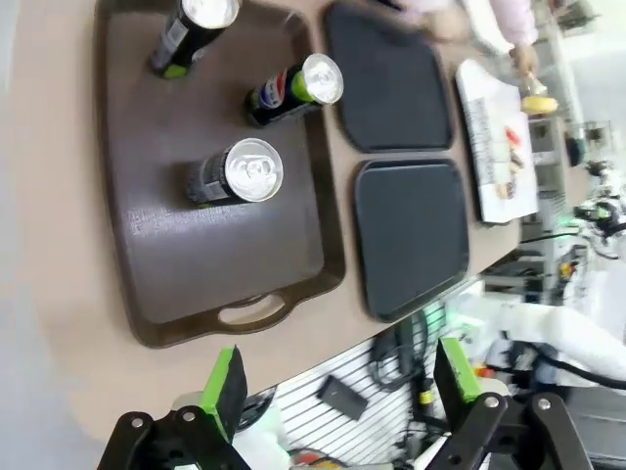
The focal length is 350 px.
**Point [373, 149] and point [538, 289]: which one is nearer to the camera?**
point [373, 149]

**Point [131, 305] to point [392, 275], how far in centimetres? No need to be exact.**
40 centimetres

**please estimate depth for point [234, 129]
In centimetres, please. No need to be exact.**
39 centimetres

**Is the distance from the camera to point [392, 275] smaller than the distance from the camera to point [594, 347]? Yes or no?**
yes

